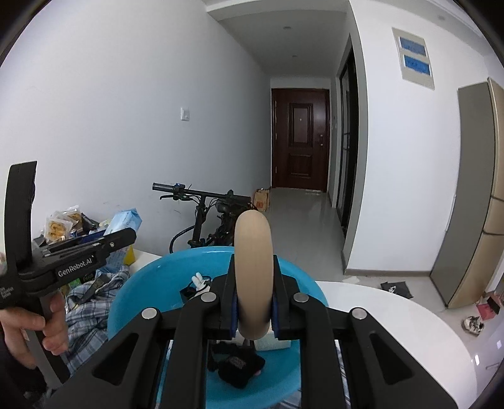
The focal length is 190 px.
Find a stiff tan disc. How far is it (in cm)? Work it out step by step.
Pixel: (252, 233)
Edges: (235, 275), (273, 274)
Span in the image = sqrt((273 - 235)^2 + (275 - 274)^2) = 38 px
Real span ≈ 1.6 cm
Distance from the camera = focal length * real span / span in the image = 190 * 1.6 / 38 = 8.0 cm
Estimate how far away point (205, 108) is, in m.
1.439
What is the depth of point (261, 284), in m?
0.076
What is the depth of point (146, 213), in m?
1.001
